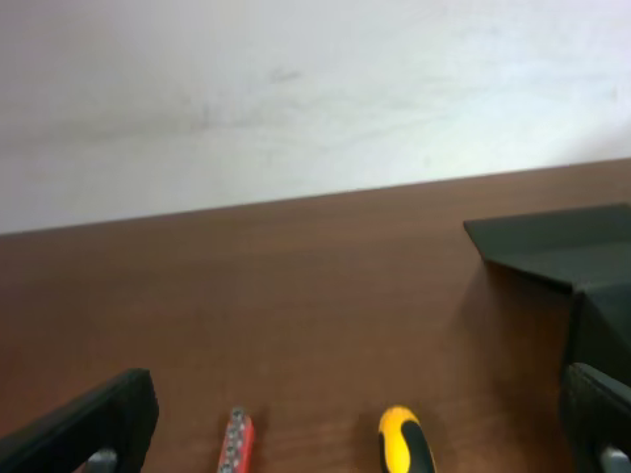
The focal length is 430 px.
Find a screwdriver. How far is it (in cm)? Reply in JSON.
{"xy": [404, 446], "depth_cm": 23.8}
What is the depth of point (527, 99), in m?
0.599
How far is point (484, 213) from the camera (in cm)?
54.1
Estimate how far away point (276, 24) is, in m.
0.526
